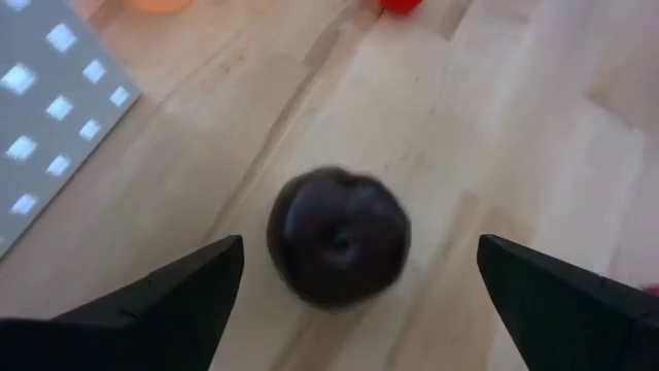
camera to the wooden table seen at (x=535, y=155) longer than camera to the plum seen at (x=339, y=237)?
A. No
B. Yes
B
Is the camera more than 37 cm away from the point at (x=198, y=223)?
A. No
B. Yes
A
What distance is the point at (x=309, y=198) from the camera at?
A. 102.5 cm
B. 24.1 cm
C. 49.7 cm
D. 11.7 cm
D
How much distance separates the camera from the point at (x=560, y=253)?
A. 6.7 cm
B. 10.8 cm
C. 4.2 cm
D. 17.4 cm
D
Measure the straight-line distance from the plum seen at (x=339, y=237) to the wooden table seen at (x=535, y=155).
A. 24.3 cm
B. 13.9 cm
B
So how far is the point at (x=309, y=248) from the point at (x=560, y=253)?
A. 14.3 cm
B. 5.7 cm
C. 9.0 cm
D. 3.6 cm
A
Could you check if the point at (x=382, y=61) is closer to the camera than 10 cm?
A. No
B. Yes
A
If I'm looking through this camera, how far away is the point at (x=309, y=248)?
A. 5.2 cm
B. 11.2 cm
B
